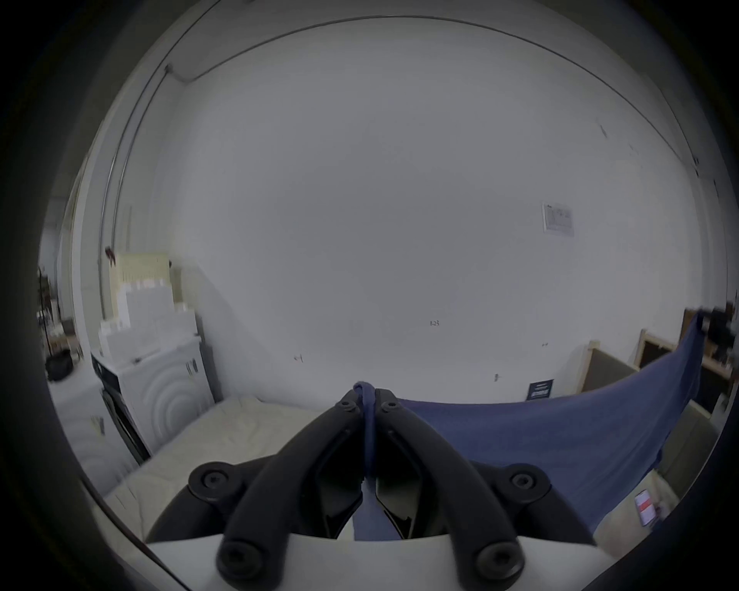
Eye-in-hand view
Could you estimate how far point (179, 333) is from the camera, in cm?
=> Roughly 85.8 cm
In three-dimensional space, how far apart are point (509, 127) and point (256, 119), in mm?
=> Roughly 1369 mm
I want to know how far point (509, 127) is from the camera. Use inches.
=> Roughly 28.7 in
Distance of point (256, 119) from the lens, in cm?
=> Roughly 86.4 cm
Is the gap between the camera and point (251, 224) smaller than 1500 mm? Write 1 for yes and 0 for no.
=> 1
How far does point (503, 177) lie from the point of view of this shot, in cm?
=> Roughly 78.1 cm
